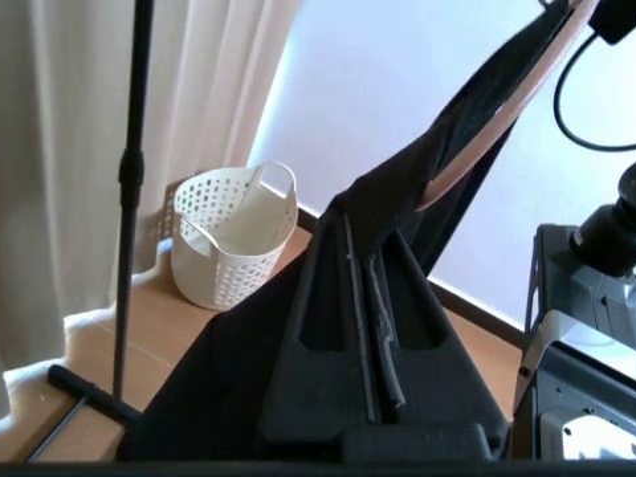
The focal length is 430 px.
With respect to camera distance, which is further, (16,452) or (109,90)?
(16,452)

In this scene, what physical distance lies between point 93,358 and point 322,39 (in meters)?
1.14

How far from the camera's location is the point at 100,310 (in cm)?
122.7

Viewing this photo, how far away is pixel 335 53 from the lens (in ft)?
4.41

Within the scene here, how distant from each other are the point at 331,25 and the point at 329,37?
3.5cm

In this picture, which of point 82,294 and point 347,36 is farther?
point 347,36

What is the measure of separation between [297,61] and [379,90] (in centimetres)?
28.5

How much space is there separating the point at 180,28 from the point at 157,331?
85.4 centimetres

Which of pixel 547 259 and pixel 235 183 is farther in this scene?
pixel 235 183

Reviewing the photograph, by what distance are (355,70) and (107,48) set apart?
2.777ft

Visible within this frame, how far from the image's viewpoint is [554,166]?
1.31 metres

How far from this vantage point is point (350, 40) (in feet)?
4.30

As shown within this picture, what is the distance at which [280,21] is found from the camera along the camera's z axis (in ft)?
4.17

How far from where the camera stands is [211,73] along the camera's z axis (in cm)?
107.7

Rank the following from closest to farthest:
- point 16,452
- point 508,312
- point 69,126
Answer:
1. point 69,126
2. point 16,452
3. point 508,312

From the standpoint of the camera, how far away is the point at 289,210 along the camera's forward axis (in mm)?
1372

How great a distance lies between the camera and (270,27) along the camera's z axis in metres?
1.25

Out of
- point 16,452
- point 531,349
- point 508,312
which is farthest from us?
point 508,312

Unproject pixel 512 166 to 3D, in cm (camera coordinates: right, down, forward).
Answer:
(61.7, -23.0, 135.4)

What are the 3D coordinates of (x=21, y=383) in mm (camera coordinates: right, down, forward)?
(-736, 361, 1064)

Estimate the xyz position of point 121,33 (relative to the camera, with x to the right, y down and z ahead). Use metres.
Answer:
(-0.311, -0.325, 0.679)

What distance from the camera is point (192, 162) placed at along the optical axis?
4.166ft

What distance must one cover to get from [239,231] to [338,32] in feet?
2.34
